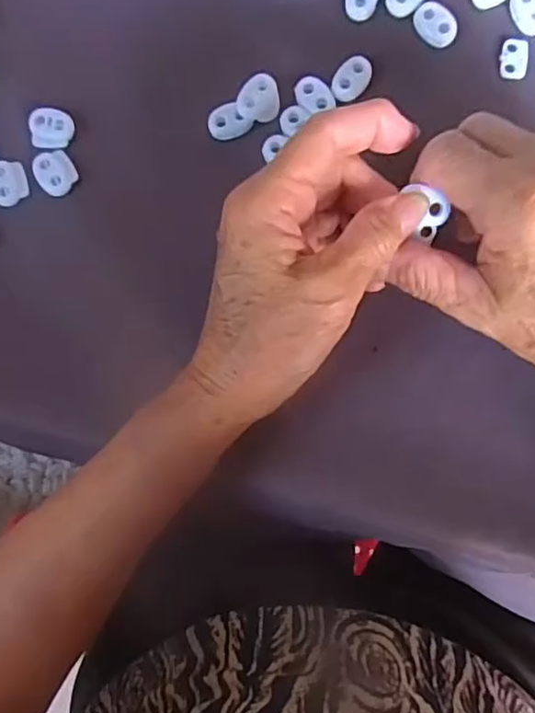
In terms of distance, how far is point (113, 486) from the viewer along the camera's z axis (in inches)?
9.70

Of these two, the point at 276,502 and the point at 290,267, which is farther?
the point at 276,502

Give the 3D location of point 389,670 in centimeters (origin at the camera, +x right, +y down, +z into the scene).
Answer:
(6.2, 15.8, 27.5)

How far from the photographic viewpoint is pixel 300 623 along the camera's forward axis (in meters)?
0.31

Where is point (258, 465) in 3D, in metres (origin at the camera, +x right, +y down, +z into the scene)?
(-0.005, 0.057, 0.296)

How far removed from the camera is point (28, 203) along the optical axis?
1.049 feet

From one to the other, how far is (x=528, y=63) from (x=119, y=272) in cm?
23.1

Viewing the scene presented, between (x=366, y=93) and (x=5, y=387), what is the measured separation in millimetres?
239

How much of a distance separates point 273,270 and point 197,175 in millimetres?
127

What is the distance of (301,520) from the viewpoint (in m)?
0.30

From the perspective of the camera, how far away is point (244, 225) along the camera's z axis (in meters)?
0.23

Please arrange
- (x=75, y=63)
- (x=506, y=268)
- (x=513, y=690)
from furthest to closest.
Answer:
(x=75, y=63) > (x=513, y=690) > (x=506, y=268)

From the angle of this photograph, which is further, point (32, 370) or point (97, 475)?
point (32, 370)

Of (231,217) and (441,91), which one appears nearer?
(231,217)

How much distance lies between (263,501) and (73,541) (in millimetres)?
99

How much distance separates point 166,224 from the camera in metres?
0.34

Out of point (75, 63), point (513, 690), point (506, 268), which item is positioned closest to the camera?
point (506, 268)

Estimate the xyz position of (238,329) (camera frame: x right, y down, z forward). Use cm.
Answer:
(-1.1, -0.9, 23.6)

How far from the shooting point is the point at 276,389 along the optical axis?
0.778ft

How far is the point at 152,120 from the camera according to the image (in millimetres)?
330

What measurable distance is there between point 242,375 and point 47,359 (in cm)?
13.9

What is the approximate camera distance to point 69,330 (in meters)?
0.33

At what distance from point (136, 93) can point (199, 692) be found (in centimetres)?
31.4
